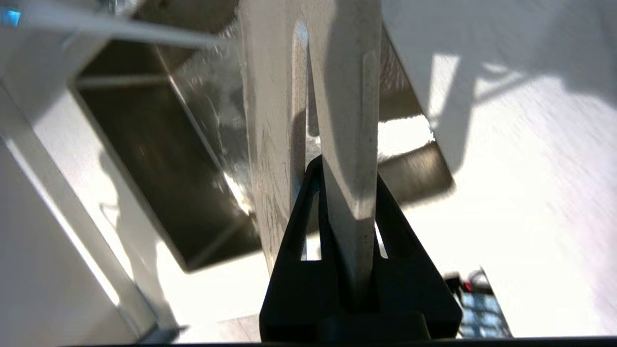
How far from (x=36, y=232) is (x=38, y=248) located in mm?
32

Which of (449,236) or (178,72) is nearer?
(449,236)

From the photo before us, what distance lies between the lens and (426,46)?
32.0cm

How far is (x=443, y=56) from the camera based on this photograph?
31.8 centimetres

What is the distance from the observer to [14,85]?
23.84 inches

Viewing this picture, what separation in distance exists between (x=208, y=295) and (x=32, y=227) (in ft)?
1.23

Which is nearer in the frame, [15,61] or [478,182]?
[478,182]

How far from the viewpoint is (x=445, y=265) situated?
38.4 centimetres

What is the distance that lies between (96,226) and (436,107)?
0.69m

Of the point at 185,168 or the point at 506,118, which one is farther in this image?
the point at 185,168

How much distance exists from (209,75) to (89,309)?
53.4 cm

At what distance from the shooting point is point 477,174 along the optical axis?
1.110 feet

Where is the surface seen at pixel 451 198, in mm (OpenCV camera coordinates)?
(163, 26, 357)

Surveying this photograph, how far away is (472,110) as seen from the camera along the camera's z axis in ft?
1.06

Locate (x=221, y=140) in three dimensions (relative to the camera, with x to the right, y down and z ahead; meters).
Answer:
(-0.201, -0.079, 0.692)

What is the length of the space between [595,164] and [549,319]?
189 mm

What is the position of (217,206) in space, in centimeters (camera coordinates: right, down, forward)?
(-21.1, 6.9, 69.8)

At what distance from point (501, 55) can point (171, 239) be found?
58.9 cm

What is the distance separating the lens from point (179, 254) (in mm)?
590

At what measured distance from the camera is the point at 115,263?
0.64 meters

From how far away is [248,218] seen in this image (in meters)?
0.74
